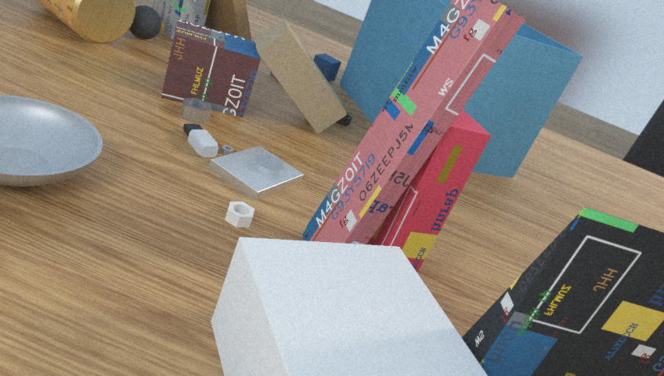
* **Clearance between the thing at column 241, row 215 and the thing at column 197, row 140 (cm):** 7.9
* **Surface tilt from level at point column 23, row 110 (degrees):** 53
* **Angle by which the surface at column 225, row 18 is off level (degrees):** 61
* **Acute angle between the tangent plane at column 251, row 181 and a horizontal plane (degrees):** 1
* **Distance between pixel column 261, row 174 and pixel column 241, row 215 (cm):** 7.3
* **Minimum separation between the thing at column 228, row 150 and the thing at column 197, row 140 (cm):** 0.9
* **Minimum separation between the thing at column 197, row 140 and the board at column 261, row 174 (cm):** 0.9
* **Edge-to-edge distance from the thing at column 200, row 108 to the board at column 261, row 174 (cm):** 6.4
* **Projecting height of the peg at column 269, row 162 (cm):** 0.6
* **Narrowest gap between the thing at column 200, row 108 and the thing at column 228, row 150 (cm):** 4.9
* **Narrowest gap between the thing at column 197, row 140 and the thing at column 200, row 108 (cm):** 2.4
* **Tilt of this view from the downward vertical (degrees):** 63
